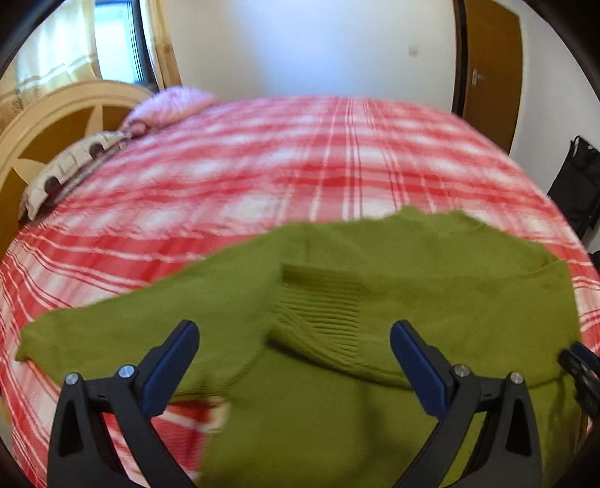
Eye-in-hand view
The spot at (448, 166) or the spot at (240, 134): which one is nearer the camera?
Answer:
spot at (448, 166)
What depth does the camera see the spot at (134, 269) at in inches? Just the number.
Answer:
9.3
i need the depth for the spot at (171, 422)
In inches, please. Just the number.
Answer:
4.6
